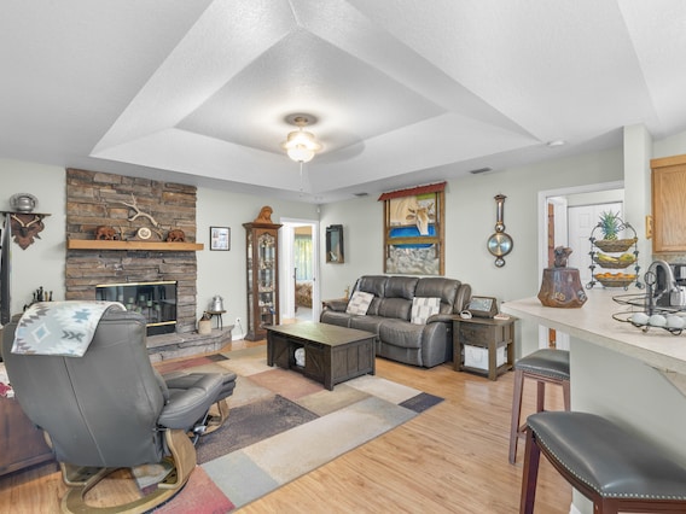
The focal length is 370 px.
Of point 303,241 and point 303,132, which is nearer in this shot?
point 303,132

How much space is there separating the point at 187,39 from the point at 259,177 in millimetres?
3208

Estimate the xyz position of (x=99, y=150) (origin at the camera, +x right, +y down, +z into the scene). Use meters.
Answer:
(-2.52, -1.11, 3.84)

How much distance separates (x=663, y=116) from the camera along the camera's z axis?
9.34 feet

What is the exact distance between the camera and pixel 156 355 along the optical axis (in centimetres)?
469

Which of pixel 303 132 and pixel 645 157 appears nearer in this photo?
pixel 645 157

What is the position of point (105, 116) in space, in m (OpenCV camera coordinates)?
(-1.85, -1.10, 2.89)

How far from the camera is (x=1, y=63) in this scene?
210 cm

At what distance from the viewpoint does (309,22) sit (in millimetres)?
2146

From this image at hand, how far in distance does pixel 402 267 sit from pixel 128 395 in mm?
4435

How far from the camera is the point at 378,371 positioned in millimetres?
4248

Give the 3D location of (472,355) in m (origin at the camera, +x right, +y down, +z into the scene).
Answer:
(1.48, 1.12, 4.16)

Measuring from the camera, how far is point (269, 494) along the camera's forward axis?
2.09 meters

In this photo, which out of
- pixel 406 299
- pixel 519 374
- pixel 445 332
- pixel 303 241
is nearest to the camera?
pixel 519 374

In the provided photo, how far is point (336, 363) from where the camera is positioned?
3694 millimetres

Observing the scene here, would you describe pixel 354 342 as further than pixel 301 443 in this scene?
Yes

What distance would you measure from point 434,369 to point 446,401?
950mm

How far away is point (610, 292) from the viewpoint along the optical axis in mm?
2405

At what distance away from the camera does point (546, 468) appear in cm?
231

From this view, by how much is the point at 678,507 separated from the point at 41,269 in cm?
562

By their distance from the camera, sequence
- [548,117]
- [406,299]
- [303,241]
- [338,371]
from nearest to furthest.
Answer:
[548,117], [338,371], [406,299], [303,241]

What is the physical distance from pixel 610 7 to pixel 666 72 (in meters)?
0.89

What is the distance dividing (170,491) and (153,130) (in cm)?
325
